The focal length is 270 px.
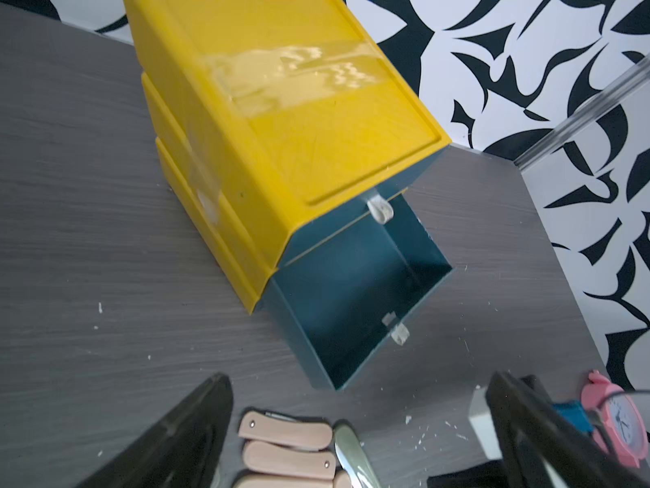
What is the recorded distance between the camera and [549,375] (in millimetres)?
464

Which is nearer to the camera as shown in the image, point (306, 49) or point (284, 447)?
point (306, 49)

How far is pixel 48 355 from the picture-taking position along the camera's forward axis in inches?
10.96

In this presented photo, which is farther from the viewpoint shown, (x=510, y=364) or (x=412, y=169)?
(x=510, y=364)

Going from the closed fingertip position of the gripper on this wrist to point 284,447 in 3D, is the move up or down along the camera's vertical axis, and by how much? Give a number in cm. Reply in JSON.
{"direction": "down", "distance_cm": 15.1}

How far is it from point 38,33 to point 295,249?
49.2 cm

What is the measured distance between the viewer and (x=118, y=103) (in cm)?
40.0

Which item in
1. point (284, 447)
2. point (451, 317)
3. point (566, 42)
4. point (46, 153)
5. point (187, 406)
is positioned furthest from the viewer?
point (566, 42)

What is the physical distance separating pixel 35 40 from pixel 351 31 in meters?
0.43

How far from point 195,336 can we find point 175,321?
0.083ft

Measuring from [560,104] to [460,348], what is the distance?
635 mm

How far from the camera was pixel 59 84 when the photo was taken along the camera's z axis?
0.38 meters

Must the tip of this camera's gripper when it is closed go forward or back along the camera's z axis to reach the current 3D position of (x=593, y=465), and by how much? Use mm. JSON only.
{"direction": "back", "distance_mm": 44}

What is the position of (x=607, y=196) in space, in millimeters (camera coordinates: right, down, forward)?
(681, -106, 578)

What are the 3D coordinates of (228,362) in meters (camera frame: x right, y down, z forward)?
(-0.103, 0.122, 0.319)

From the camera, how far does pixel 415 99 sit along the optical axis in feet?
0.80

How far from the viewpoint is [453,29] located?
18.09 inches

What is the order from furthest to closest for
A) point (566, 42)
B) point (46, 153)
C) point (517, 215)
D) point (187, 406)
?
point (517, 215)
point (566, 42)
point (46, 153)
point (187, 406)

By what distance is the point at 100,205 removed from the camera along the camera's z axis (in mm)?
341

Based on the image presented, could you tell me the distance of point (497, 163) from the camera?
70.1cm

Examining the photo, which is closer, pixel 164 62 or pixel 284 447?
pixel 164 62

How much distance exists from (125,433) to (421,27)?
2.137ft

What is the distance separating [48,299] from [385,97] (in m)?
0.36

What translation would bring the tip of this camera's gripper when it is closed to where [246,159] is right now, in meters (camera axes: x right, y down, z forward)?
(-0.056, -0.094, 0.069)

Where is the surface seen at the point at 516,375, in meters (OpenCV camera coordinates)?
(0.330, 0.211, 0.440)

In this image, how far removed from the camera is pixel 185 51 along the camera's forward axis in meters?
0.18

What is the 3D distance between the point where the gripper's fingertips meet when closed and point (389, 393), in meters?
0.31
